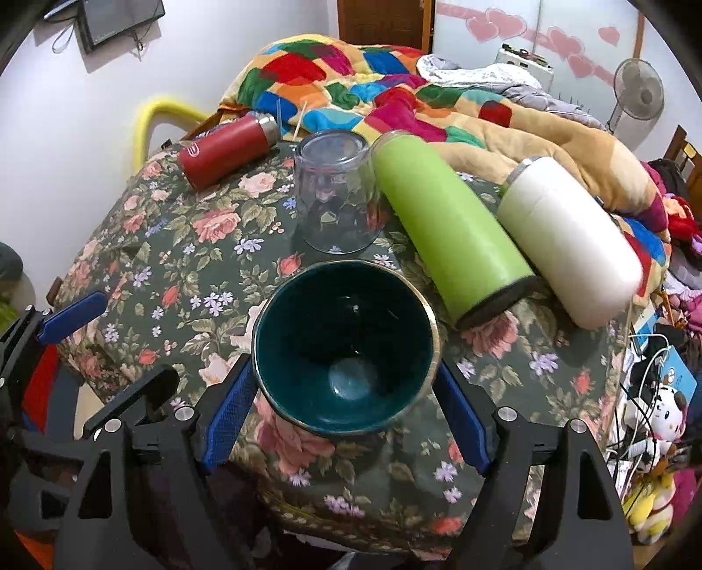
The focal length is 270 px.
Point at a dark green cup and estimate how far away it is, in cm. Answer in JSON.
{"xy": [347, 358], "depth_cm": 14.4}
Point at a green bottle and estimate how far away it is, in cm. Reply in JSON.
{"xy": [448, 228], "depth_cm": 16.2}
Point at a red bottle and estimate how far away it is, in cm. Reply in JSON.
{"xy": [226, 151], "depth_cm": 26.4}
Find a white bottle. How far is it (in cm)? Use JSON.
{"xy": [571, 246], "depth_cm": 14.1}
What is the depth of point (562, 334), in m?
0.17
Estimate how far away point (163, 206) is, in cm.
32.2
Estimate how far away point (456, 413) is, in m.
0.08
